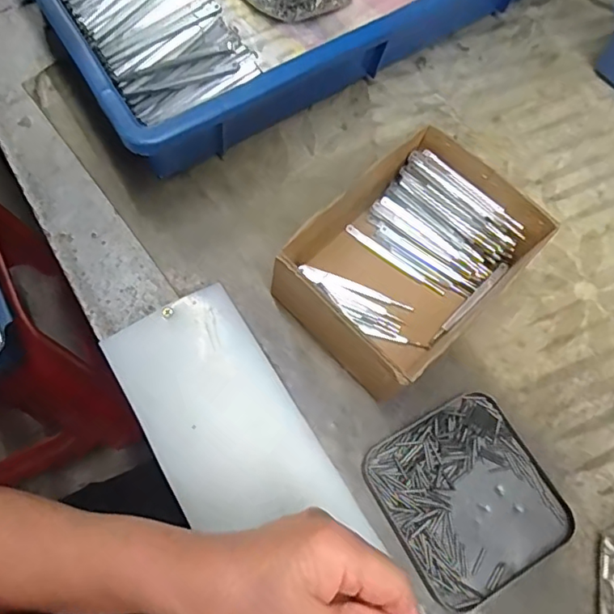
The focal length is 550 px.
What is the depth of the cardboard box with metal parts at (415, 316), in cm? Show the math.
Edge pixels: (493, 170), (321, 348)
Physical size ≈ 16.7 cm
Size in the image = √((493 − 321)² + (348 − 170)²) = 248 px
Depth = focal length × physical size ÷ size in the image = 550 × 16.7 ÷ 248 = 37.0 cm
